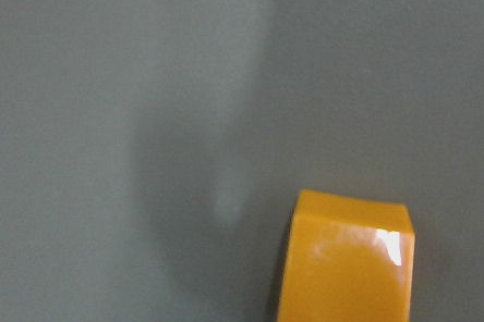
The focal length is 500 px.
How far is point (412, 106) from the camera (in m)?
0.147
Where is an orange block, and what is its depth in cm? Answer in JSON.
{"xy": [348, 270], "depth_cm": 13.0}
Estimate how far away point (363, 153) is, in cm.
15.1
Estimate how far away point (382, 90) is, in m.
0.147
